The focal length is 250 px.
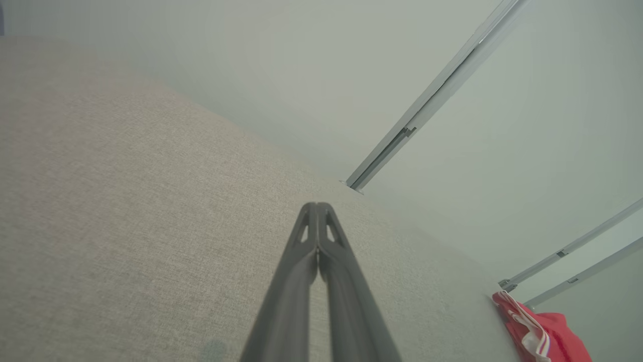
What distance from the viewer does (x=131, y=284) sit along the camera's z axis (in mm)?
159

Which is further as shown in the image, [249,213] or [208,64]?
[208,64]

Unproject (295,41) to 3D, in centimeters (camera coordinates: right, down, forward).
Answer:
(-6.5, -35.7, 58.1)

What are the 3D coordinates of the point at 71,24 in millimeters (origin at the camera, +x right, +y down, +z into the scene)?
(-566, -375, 508)

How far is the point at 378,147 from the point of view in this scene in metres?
0.768

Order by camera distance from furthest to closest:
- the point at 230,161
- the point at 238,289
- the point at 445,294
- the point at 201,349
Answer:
the point at 445,294
the point at 230,161
the point at 238,289
the point at 201,349

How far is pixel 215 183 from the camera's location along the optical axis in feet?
0.874

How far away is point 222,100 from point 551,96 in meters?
0.943

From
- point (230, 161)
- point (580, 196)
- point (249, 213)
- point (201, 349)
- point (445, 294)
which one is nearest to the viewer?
point (201, 349)

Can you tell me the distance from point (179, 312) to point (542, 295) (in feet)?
4.481

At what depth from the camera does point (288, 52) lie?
0.593 meters

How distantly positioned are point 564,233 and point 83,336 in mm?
1493

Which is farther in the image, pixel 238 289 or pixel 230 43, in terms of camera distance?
pixel 230 43

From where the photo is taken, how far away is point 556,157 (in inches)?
31.99

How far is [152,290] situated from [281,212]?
0.507 ft

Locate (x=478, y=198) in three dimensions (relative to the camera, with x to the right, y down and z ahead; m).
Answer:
(0.580, 0.028, 0.903)

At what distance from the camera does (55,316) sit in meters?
0.124

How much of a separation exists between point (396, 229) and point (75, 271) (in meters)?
0.435

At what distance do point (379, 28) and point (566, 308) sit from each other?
3.965 ft

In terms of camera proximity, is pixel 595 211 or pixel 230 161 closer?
pixel 230 161

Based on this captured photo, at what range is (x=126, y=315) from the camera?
146 mm

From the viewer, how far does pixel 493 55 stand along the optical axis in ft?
2.090

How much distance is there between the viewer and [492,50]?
24.84 inches
